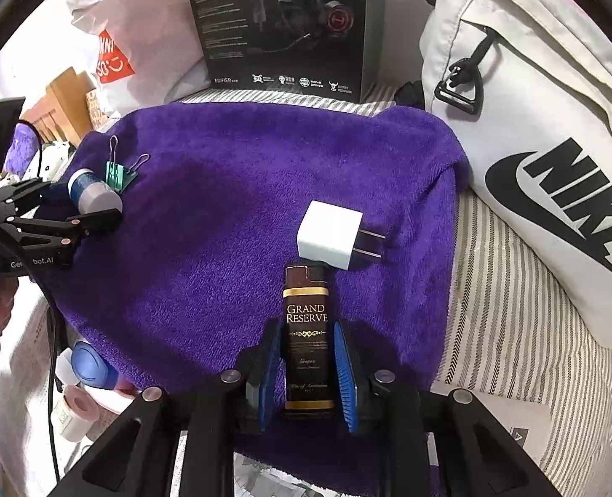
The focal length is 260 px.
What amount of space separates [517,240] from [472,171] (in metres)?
0.067

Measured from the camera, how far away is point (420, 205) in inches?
5.90

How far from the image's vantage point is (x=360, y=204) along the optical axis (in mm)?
165

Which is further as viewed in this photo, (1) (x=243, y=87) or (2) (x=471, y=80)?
(1) (x=243, y=87)

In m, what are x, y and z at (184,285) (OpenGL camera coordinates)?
(-0.074, -0.022, -0.145)

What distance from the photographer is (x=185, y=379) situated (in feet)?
0.374

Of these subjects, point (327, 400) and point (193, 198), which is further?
point (193, 198)

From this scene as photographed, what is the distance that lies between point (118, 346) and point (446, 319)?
15.3 cm

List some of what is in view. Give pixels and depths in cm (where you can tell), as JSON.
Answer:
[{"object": "white plug charger", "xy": [330, 236], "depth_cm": 12.7}, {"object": "tape roll", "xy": [77, 404]}, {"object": "blue-capped bottle", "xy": [90, 362]}]

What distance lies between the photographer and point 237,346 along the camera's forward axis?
0.125 meters

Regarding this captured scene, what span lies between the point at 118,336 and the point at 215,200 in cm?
11.7

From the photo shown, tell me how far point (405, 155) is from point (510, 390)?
168 millimetres

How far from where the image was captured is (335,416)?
0.100 meters

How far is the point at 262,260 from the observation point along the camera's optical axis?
5.90 inches

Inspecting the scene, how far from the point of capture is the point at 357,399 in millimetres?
66

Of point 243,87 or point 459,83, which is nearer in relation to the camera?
point 459,83

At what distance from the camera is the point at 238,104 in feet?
0.638

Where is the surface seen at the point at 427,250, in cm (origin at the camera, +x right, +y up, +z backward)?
(6.2, -0.1, -12.4)
